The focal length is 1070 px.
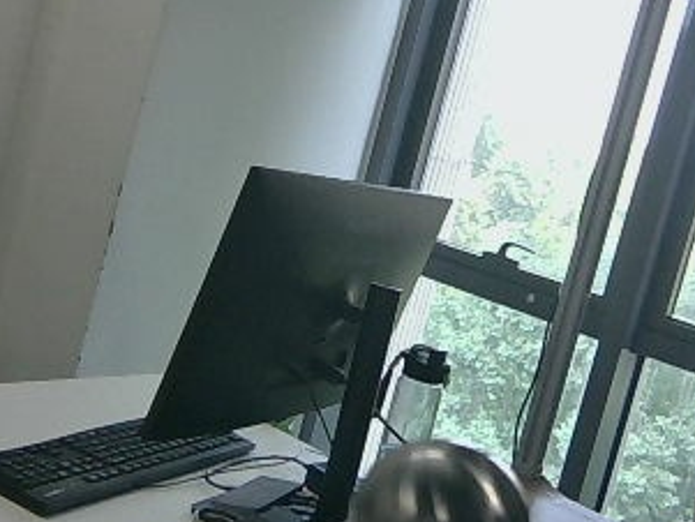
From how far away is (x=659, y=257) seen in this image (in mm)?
2837

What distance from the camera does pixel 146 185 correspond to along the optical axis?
2.539 meters

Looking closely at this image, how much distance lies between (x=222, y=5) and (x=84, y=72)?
0.364 metres

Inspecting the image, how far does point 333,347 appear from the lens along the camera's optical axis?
1409 mm

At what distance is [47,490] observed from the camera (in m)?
1.275

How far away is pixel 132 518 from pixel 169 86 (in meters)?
1.401

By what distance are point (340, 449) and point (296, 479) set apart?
23.5cm

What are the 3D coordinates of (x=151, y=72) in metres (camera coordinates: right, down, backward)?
(-0.445, -0.427, -2.429)

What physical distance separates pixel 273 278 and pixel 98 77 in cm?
146.0

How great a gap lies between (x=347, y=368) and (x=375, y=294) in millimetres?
176

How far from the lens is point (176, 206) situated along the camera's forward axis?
2.642 m

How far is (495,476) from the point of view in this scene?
0.143 m

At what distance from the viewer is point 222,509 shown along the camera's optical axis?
4.342 feet

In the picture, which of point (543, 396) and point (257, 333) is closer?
point (257, 333)

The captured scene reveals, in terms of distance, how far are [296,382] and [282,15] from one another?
5.213 feet

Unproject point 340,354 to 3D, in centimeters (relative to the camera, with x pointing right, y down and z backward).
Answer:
(-0.9, 12.4, -143.7)

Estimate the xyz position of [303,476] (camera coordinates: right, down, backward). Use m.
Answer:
(-0.063, 0.313, -1.570)

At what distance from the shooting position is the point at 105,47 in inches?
98.42

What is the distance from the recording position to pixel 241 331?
1205 mm
